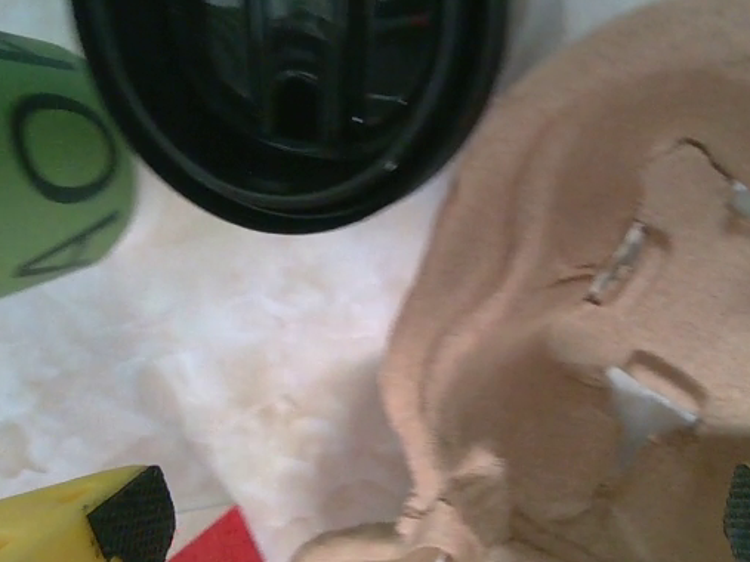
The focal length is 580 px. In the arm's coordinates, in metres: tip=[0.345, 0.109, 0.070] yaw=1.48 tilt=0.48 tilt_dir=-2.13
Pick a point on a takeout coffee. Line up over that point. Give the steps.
Takeout coffee: at (284, 55)
Where the gripper would land: (532, 386)
Offset right in the picture ≈ -0.054 m
Offset up in the picture ≈ 0.073 m
Picture right, in the arm's axes = (cos(yaw), sin(yaw)) = (cos(1.48), sin(1.48)) = (0.091, 0.996)
Picture up, in the arm's axes = (-sin(yaw), cos(yaw)) = (-0.996, 0.091)
Move = offset right · picture right + offset up · picture up = -0.054 · (0.091, 0.996) + 0.073 · (-0.996, 0.091) = (-0.078, -0.047) m
Target = tip + move = (0.345, 0.109) + (-0.078, -0.047) = (0.267, 0.062) m
Length of the move = √((-0.078)² + (-0.047)²) = 0.091 m
Lined up already (within 0.02 m)? 0.091 ≥ 0.02, so no
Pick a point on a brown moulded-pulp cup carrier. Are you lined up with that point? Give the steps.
Brown moulded-pulp cup carrier: at (669, 284)
Where the gripper would land: (532, 386)
Offset right in the picture ≈ 0.026 m
Offset up in the picture ≈ 0.024 m
Picture right, in the arm's axes = (cos(yaw), sin(yaw)) = (cos(1.48), sin(1.48)) = (0.091, 0.996)
Picture up, in the arm's axes = (-sin(yaw), cos(yaw)) = (-0.996, 0.091)
Move = offset right · picture right + offset up · picture up = 0.026 · (0.091, 0.996) + 0.024 · (-0.996, 0.091) = (-0.022, 0.028) m
Target = tip + move = (0.345, 0.109) + (-0.022, 0.028) = (0.323, 0.137) m
Length of the move = √((-0.022)² + 0.028²) = 0.036 m
Lined up (within 0.02 m)? 0.036 ≥ 0.02, so no
